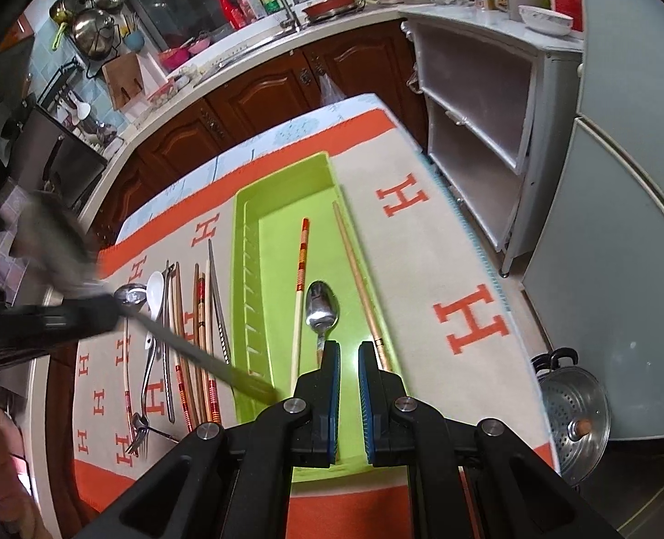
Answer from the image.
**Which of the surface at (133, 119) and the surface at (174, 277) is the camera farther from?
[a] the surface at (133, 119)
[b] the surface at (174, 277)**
a

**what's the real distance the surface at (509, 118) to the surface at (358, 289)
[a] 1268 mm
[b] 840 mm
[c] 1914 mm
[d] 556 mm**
d

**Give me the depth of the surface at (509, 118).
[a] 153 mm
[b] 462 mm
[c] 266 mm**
b

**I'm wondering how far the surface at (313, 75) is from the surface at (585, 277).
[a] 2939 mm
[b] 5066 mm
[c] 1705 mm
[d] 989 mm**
d

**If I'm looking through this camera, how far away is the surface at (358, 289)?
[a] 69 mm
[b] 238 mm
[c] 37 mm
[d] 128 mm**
b

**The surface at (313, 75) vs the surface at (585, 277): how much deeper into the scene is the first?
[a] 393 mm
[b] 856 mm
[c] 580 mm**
a

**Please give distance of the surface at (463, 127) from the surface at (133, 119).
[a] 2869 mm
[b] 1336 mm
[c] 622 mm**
b

